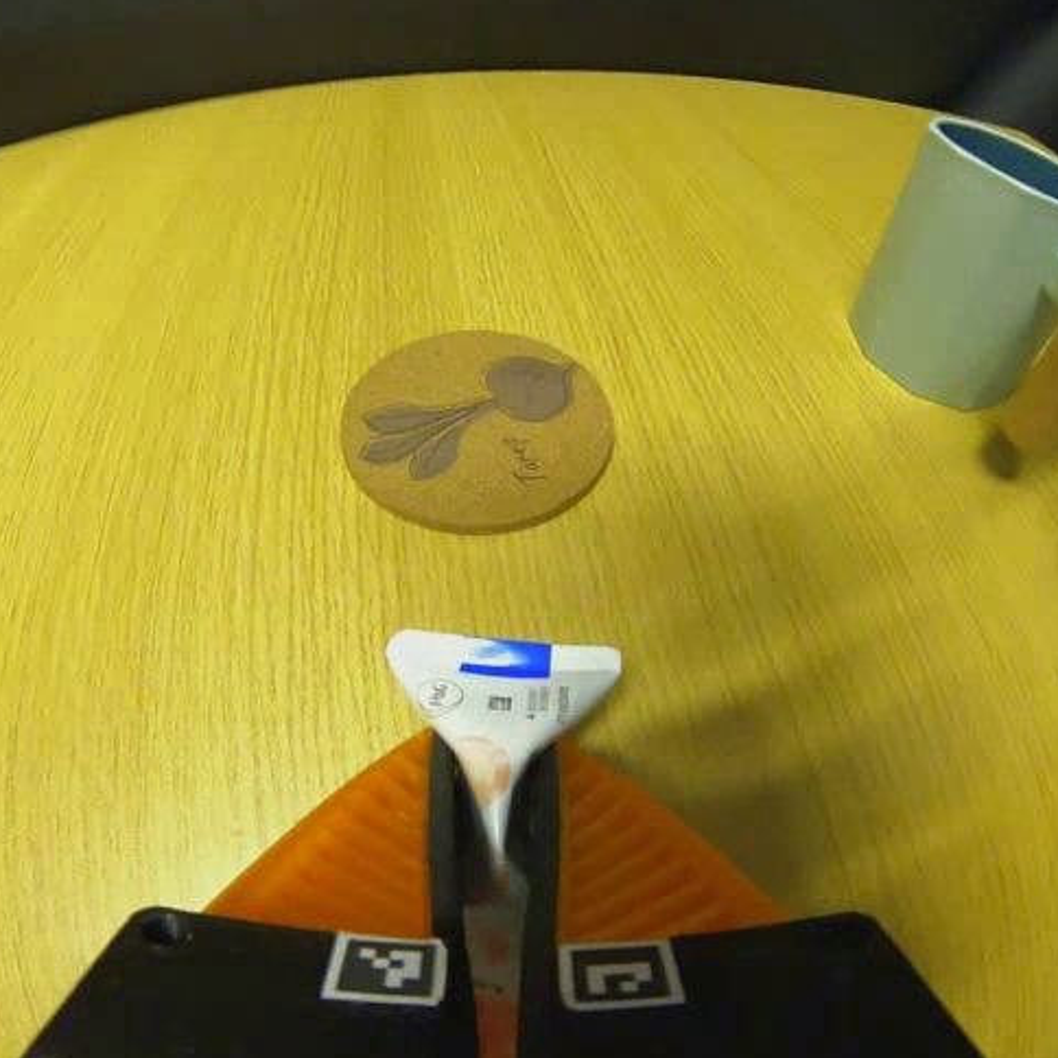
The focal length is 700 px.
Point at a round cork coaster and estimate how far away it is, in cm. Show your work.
Location: (477, 429)
Edge pixels: (342, 432), (615, 432)
Apparent span = 615 - 342 = 273 px
Real span: about 9.2 cm
Distance = focal length * real span / apparent span = 700 * 9.2 / 273 = 23.6 cm
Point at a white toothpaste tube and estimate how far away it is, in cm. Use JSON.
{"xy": [506, 685], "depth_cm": 14.7}
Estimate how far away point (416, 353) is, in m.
0.260
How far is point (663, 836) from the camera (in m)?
0.105
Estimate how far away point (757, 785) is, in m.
0.156
